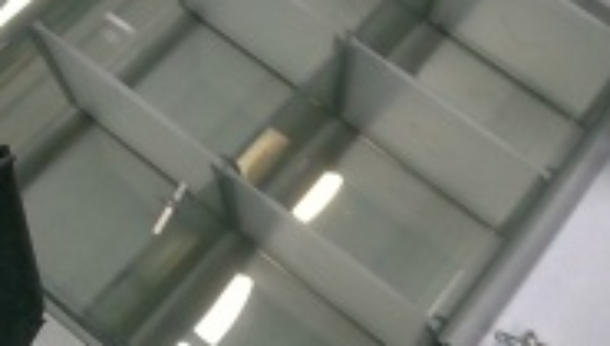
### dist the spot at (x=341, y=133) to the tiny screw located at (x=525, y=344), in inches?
3.3 in

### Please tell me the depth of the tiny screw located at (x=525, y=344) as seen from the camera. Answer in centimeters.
19.4 cm

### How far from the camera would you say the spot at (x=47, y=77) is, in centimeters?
22.8 cm

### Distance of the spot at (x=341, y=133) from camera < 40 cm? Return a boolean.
true

